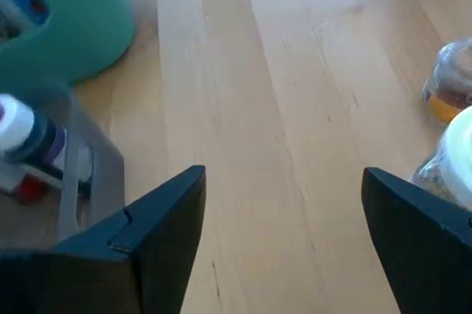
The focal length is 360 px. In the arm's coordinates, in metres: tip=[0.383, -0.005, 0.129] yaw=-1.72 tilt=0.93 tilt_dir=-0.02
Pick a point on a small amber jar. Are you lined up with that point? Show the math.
Small amber jar: at (467, 78)
Going straight down, the gripper lands at: (303, 264)
Gap right in the picture ≈ 0.105 m
Gap up in the picture ≈ 0.089 m
Picture right, in the arm's axes = (cos(yaw), sin(yaw)) = (cos(-1.72), sin(-1.72)) = (-0.149, -0.989)
Picture up, in the arm's axes = (-sin(yaw), cos(yaw)) = (0.989, -0.149)
Move = gap right × picture right + gap up × picture up = 0.105 × (-0.149, -0.989) + 0.089 × (0.989, -0.149) = (0.072, -0.117) m
Target = tip + move = (0.383, -0.005) + (0.072, -0.117) = (0.455, -0.122) m
Distance to move = √(0.072² + (-0.117)²) = 0.137 m
Lined up (within 0.02 m)? 0.137 ≥ 0.02, so no
